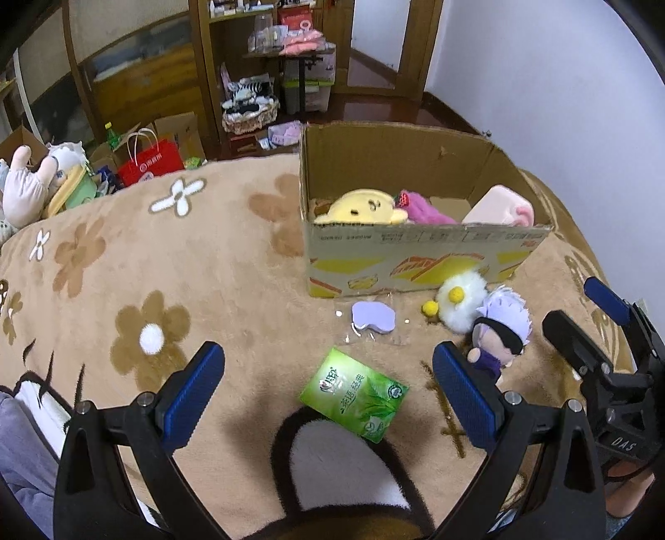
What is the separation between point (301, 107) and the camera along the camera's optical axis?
43.06 inches

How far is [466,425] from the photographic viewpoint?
70 mm

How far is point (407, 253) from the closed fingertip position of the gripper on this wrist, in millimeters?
103

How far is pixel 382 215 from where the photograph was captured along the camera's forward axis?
218mm

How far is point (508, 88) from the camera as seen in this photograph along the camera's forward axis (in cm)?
89.9

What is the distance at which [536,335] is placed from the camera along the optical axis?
9.10 inches

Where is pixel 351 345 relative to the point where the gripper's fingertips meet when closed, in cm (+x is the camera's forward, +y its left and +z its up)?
(9.6, -2.0, -3.3)

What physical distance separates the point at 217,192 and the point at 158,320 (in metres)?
0.19

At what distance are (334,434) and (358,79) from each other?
212.2 cm

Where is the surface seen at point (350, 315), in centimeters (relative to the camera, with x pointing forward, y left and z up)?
(24.4, -2.0, -4.2)

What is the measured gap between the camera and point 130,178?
2.075 feet

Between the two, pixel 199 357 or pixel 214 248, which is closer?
pixel 199 357

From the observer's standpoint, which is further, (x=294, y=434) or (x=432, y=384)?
(x=432, y=384)

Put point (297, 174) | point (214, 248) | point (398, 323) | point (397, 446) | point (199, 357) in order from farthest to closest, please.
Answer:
point (297, 174) > point (214, 248) > point (398, 323) > point (397, 446) > point (199, 357)

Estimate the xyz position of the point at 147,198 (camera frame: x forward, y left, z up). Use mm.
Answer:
(330, 296, 120)

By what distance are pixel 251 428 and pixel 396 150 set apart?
1.054 feet

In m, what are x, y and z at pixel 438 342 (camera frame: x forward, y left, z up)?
(0.232, -0.108, -0.070)

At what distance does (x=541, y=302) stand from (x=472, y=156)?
214 mm

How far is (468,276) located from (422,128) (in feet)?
0.55

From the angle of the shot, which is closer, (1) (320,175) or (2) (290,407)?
(2) (290,407)

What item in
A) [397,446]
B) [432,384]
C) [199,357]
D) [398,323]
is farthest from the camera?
[398,323]

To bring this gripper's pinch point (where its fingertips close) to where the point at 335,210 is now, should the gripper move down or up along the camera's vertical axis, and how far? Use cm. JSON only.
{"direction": "up", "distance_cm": 8.6}

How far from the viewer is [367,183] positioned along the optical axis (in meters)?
0.30

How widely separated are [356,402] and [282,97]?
1.58 metres

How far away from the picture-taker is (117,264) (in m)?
0.26

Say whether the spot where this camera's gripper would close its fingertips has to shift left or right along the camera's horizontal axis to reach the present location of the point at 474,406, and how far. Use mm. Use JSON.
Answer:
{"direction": "right", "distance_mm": 49}

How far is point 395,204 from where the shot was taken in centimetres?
26.9
